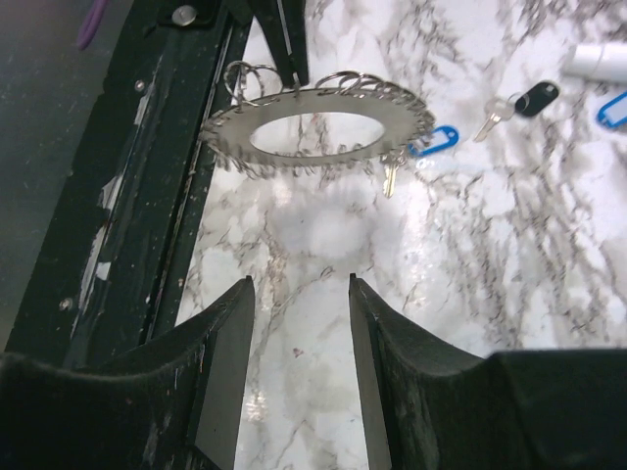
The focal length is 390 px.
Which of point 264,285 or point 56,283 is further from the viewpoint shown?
point 56,283

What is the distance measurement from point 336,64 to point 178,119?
0.174 metres

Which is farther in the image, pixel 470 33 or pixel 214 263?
pixel 470 33

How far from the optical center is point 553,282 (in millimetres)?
298

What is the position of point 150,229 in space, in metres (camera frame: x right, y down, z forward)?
(-0.156, -0.007, 0.360)

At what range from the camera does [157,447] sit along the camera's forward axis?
6.3 centimetres

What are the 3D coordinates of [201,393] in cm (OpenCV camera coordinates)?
(-2.5, 3.3, 8.2)

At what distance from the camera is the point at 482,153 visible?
13.48 inches

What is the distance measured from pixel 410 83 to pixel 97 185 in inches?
12.85

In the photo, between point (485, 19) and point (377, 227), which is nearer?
point (377, 227)

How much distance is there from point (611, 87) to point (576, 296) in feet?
0.667

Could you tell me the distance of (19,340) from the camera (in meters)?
0.334

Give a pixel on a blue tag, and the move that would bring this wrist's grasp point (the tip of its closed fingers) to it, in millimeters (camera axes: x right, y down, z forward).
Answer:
(612, 108), offset (262, -131, 179)

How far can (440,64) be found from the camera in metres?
0.380

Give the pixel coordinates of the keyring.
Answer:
(313,127)

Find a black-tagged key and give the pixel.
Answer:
(534,98)

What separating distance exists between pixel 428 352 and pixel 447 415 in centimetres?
3.0

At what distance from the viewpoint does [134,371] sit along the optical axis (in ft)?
0.223

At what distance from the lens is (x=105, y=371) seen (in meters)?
0.069

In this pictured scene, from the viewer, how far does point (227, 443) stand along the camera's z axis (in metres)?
0.105
